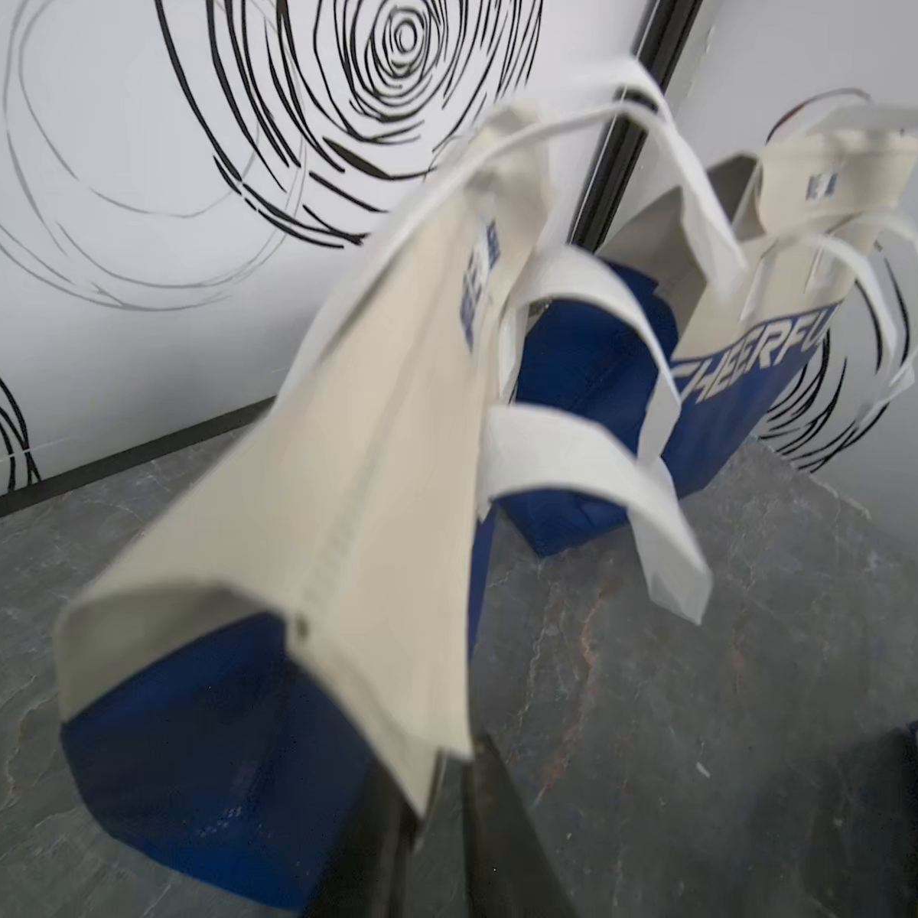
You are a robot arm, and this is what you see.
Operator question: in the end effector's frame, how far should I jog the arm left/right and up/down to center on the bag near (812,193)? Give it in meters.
Move the gripper 0.189 meters right and 0.086 meters up.
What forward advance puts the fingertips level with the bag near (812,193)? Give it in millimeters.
Looks like 221 millimeters.
